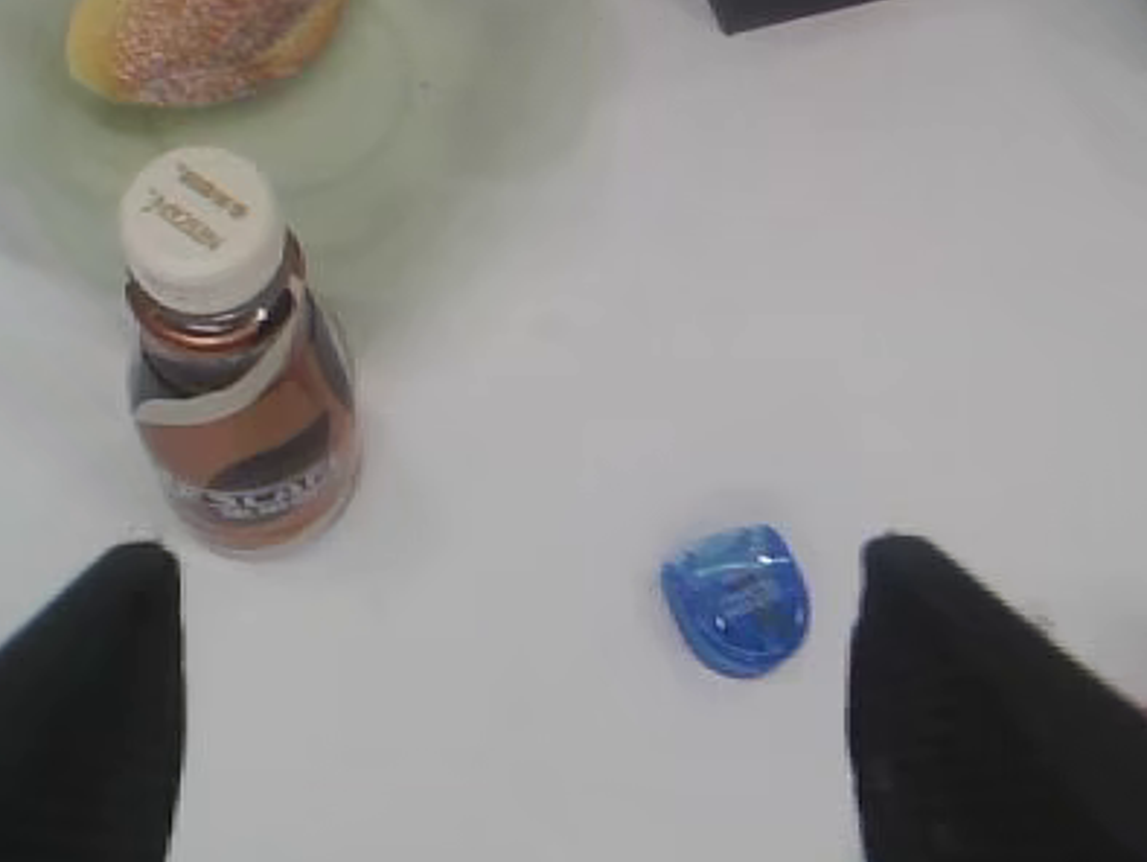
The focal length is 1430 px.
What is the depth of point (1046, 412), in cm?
45.3
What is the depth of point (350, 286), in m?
0.450
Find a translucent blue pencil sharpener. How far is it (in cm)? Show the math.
Position in the image: (737, 601)
Edge pixels: (708, 536), (773, 666)
Size in the image = sqrt((773 - 708)^2 + (666 - 536)^2) = 145 px
Actual size: about 3.9 cm
Distance = focal length * actual size / size in the image = 1430 * 3.9 / 145 = 38.5 cm
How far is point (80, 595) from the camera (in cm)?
10.5
